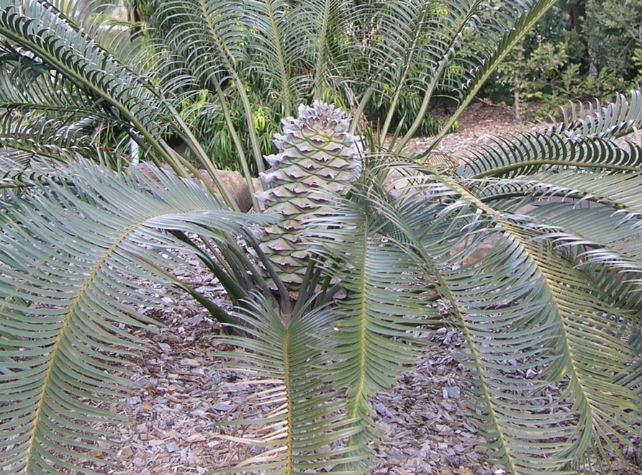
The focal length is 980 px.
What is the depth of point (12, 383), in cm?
179.6
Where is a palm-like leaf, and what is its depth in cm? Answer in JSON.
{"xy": [368, 299], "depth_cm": 211.1}
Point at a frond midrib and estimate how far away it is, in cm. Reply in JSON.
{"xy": [363, 327], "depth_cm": 205.9}
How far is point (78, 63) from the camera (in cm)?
279.2
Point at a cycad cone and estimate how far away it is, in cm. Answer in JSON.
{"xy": [306, 180], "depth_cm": 277.4}
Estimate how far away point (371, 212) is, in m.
2.406
